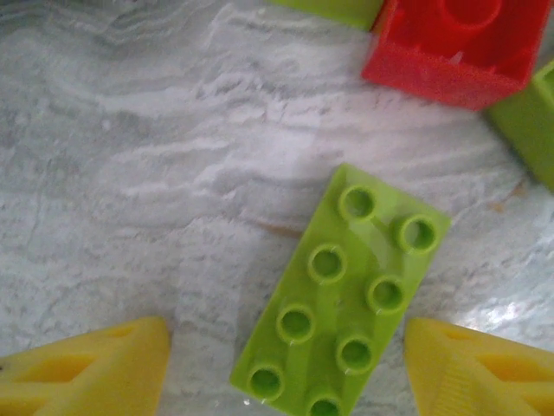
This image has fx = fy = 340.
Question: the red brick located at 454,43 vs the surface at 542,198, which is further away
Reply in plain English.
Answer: Of the red brick located at 454,43 and the surface at 542,198, the one with the larger depth is the surface at 542,198.

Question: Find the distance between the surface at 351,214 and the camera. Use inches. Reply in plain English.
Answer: The camera's distance to the surface at 351,214 comes out to 3.2 inches.

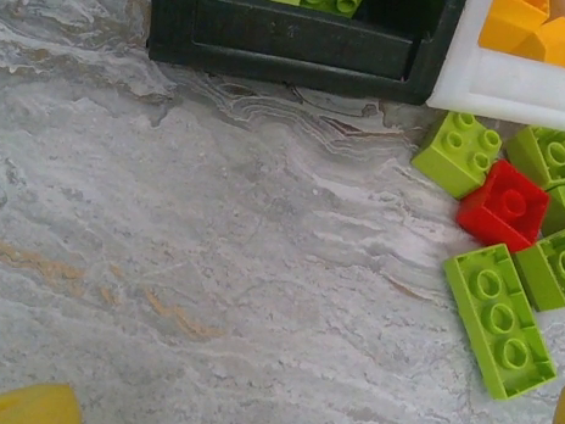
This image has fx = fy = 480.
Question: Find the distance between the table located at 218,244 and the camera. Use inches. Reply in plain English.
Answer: The camera's distance to the table located at 218,244 comes out to 7.5 inches.

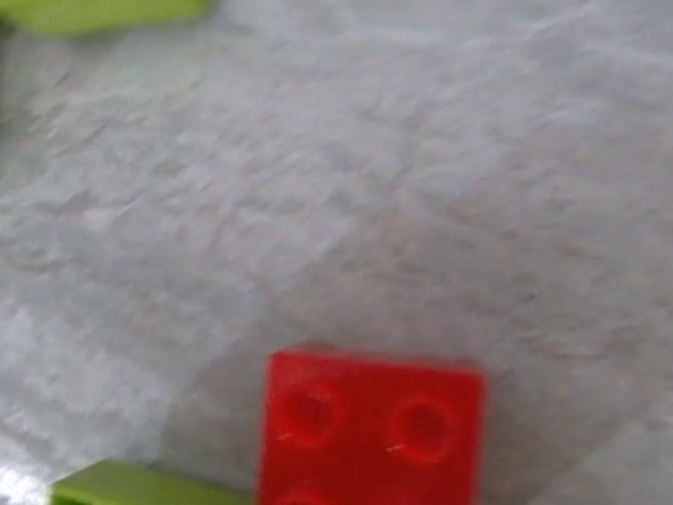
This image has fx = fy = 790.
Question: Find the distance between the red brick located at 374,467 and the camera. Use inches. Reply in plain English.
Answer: The camera's distance to the red brick located at 374,467 comes out to 4.4 inches.

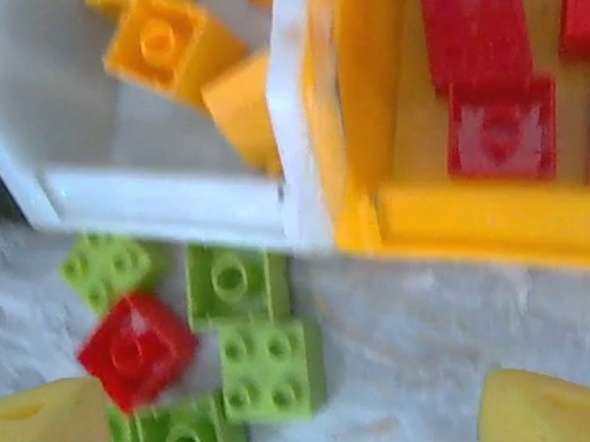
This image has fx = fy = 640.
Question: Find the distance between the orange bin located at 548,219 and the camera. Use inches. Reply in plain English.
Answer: The camera's distance to the orange bin located at 548,219 comes out to 7.0 inches.

